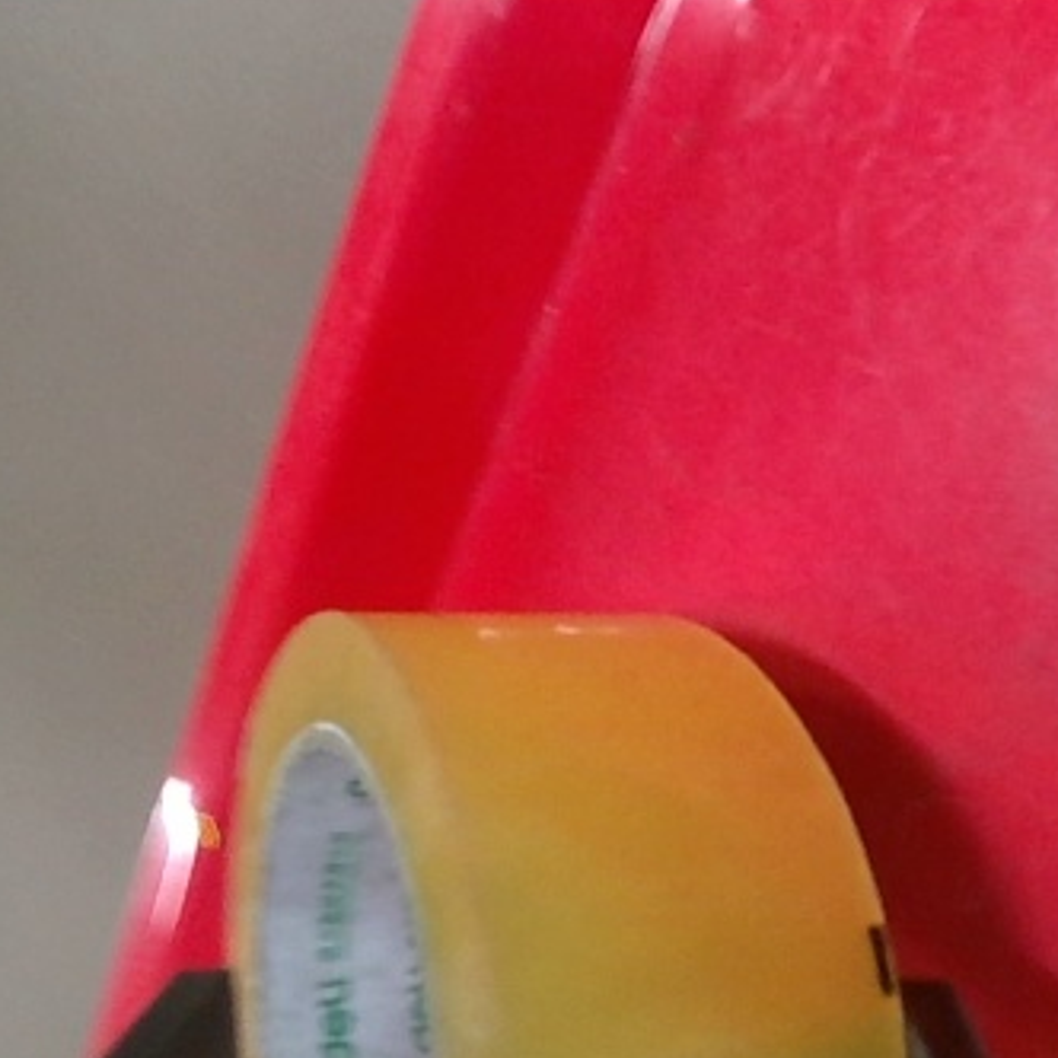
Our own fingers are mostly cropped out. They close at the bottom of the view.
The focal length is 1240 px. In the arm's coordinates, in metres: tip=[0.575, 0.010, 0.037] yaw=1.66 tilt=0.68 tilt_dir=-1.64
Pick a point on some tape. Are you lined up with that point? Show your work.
Tape: at (572, 1011)
Going straight down, the gripper lands at: (742, 942)
Offset right in the picture: about 0.033 m, after correcting for the viewing angle (in raw pixels, the point is left of the landing spot)
Offset up in the picture: about 0.019 m, after correcting for the viewing angle (in raw pixels, the point is below the landing spot)
Picture right, in the arm's axes = (cos(yaw), sin(yaw)) = (cos(1.66), sin(1.66)) = (-0.089, 0.996)
Picture up, in the arm's axes = (-sin(yaw), cos(yaw)) = (-0.996, -0.089)
Move = offset right * picture right + offset up * picture up = 0.033 * (-0.089, 0.996) + 0.019 * (-0.996, -0.089) = (-0.022, 0.031) m
Goal = tip + move = (0.575, 0.010) + (-0.022, 0.031) = (0.553, 0.041) m
Length of the move = sqrt((-0.022)^2 + 0.031^2) = 0.038 m
Lined up (within 0.02 m)? 0.038 >= 0.02, so no
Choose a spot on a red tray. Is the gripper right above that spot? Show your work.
Red tray: at (1046, 269)
Going straight down, the gripper lands at: (742, 942)
Offset right in the picture: about 0.051 m
Offset up in the picture: about 0.099 m
Picture right, in the arm's axes = (cos(yaw), sin(yaw)) = (cos(1.66), sin(1.66)) = (-0.089, 0.996)
Picture up, in the arm's axes = (-sin(yaw), cos(yaw)) = (-0.996, -0.089)
Move = offset right * picture right + offset up * picture up = 0.051 * (-0.089, 0.996) + 0.099 * (-0.996, -0.089) = (-0.103, 0.042) m
Goal = tip + move = (0.575, 0.010) + (-0.103, 0.042) = (0.472, 0.052) m
Length of the move = sqrt((-0.103)^2 + 0.042^2) = 0.111 m
Lined up (within 0.02 m)? 0.111 >= 0.02, so no
